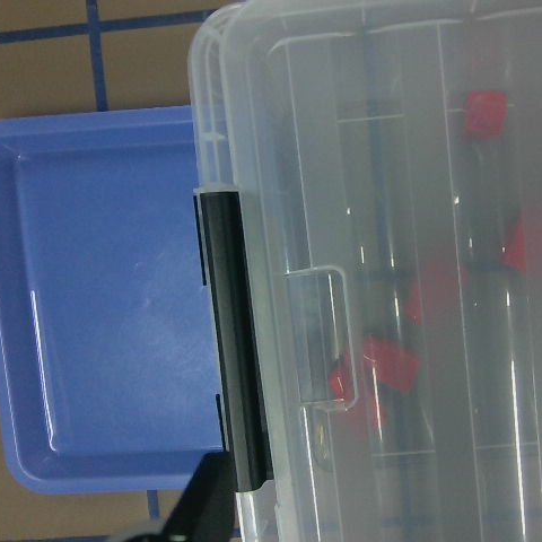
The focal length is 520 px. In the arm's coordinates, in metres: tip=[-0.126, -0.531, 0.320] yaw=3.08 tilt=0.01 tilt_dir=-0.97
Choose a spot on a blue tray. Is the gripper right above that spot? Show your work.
Blue tray: pixel (98, 305)
Where the gripper would land: (365, 304)
Error right in the picture ~ -0.244 m
Error up in the picture ~ 0.001 m
Picture right, in the arm's axes = (cos(yaw), sin(yaw)) = (cos(3.08), sin(3.08)) = (-0.998, 0.062)
Picture up, in the arm's axes = (-sin(yaw), cos(yaw)) = (-0.062, -0.998)
Move = error right * picture right + error up * picture up = -0.244 * (-0.998, 0.062) + 0.001 * (-0.062, -0.998) = (0.243, -0.016) m
Goal = tip + move = (-0.126, -0.531) + (0.243, -0.016) = (0.117, -0.547) m
Length of the move = sqrt(0.243**2 + (-0.016)**2) = 0.244 m
Lined up (within 0.02 m)? 0.244 >= 0.02, so no
